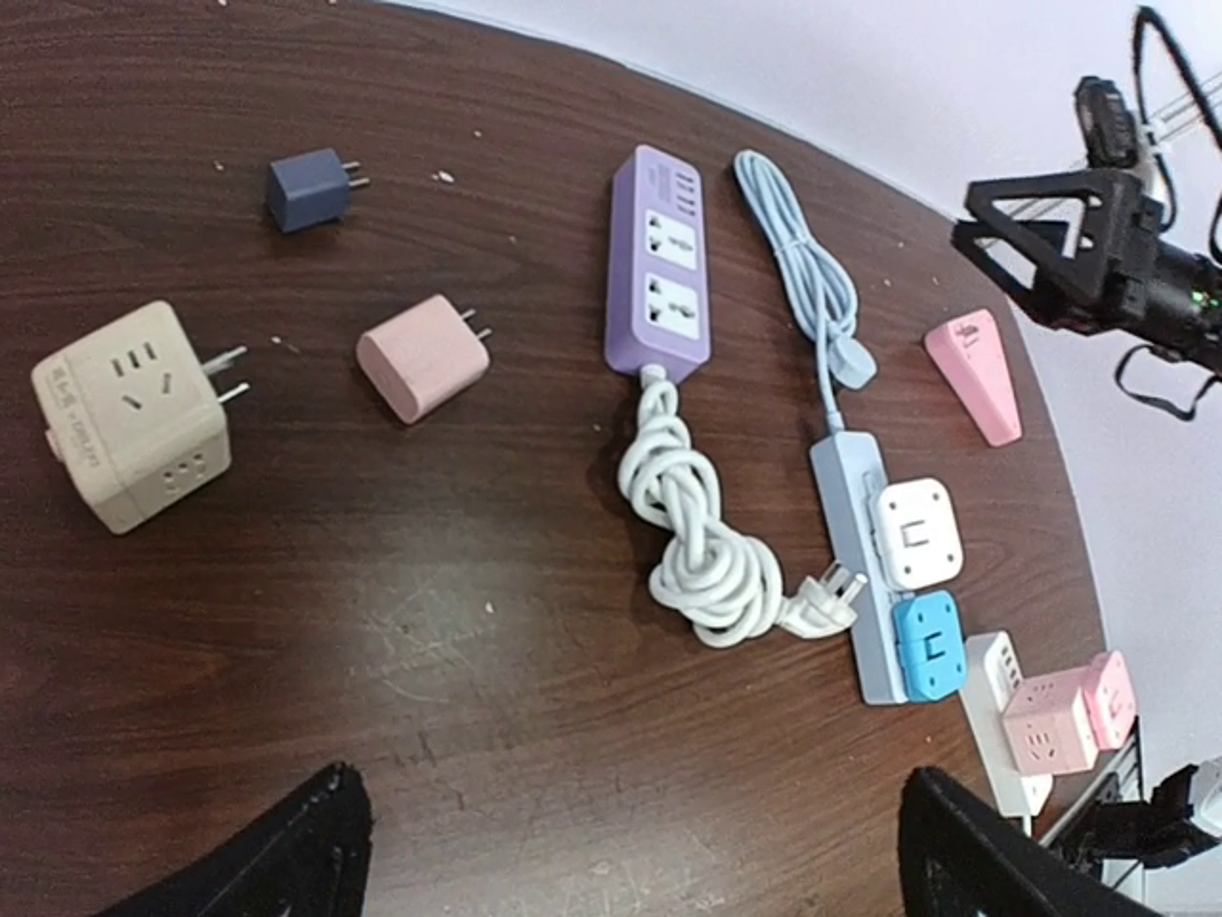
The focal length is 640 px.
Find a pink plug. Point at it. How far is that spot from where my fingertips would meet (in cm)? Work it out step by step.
Where the fingertips would meet: pixel (635, 811), depth: about 9.3 cm
Pink plug: pixel (421, 358), depth: about 25.9 cm
Ahead = object depth - fingertip depth = 25.9 - 9.3 = 16.6 cm
Right of the fingertips: about -8.9 cm
Down from the fingertips: about -10.3 cm
Straight-line distance = sqrt(ahead^2 + right^2 + down^2) = sqrt(16.6^2 + (-8.9)^2 + (-10.3)^2) = 21.5 cm
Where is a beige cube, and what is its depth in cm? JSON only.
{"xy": [132, 413], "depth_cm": 16.4}
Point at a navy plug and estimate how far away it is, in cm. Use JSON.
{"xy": [306, 191], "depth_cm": 25.1}
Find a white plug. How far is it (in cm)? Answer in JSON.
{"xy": [919, 532], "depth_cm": 36.5}
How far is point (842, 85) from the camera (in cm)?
53.4
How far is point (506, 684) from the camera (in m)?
0.262
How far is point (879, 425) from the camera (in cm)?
46.5
